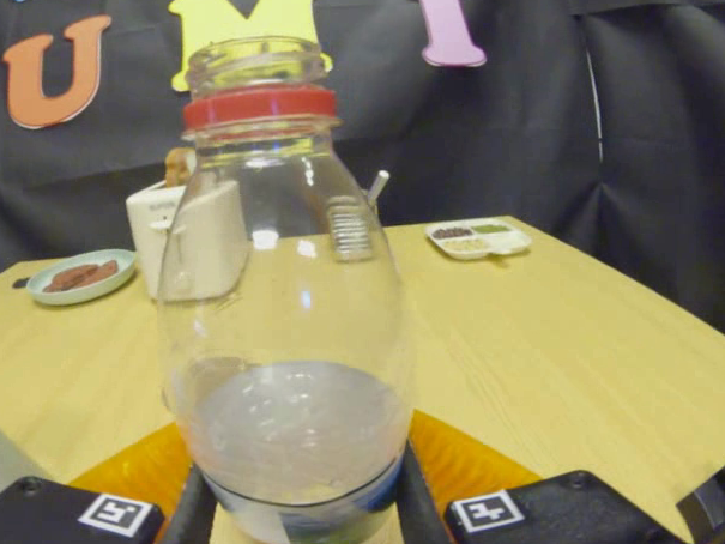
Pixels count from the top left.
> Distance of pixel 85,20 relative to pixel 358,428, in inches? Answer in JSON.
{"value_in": 43.2}
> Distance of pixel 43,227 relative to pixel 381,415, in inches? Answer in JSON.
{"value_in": 38.9}
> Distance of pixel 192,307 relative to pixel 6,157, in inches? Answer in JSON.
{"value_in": 41.4}
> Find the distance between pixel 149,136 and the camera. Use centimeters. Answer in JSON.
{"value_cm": 69.1}
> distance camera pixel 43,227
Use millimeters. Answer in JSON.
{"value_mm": 706}
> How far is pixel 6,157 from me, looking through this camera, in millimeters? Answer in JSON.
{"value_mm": 634}
